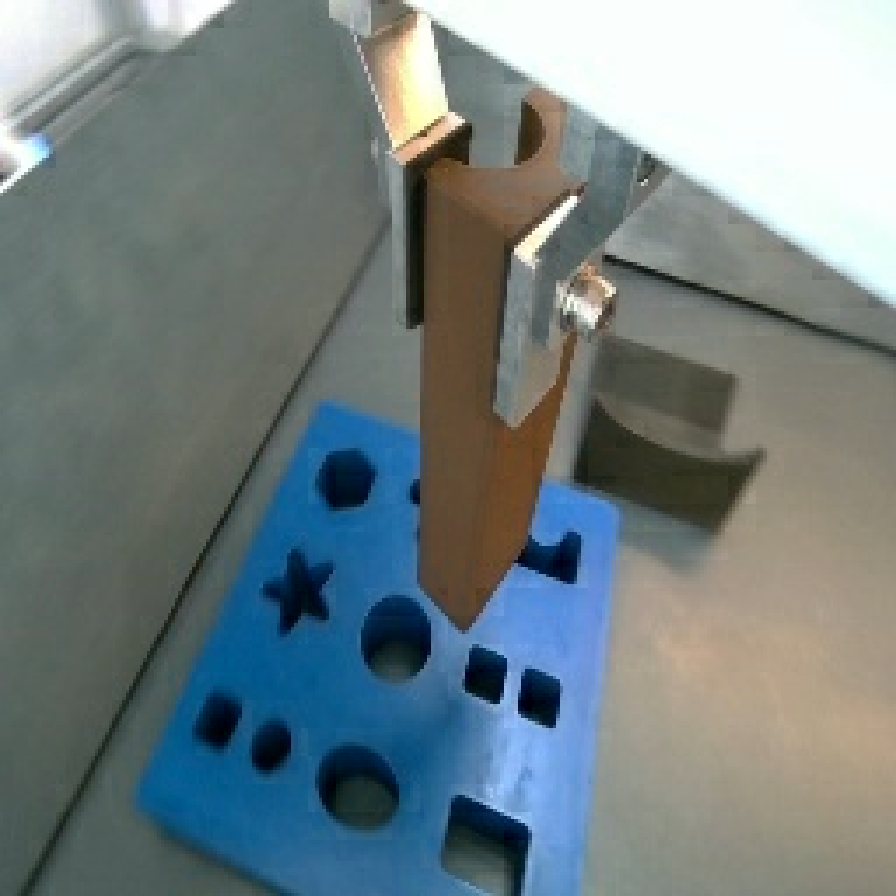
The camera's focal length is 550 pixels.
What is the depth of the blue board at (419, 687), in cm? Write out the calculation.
True size ≈ 22.3 cm
Opposite edges: (222, 618), (592, 748)
Size in pixels = √((592 - 222)² + (748 - 618)²) = 392 px
Distance = focal length · true size / size in pixels = 550 · 22.3 / 392 = 31.3 cm
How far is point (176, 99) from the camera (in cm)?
39.1
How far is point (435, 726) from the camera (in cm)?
30.5
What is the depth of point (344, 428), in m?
0.405
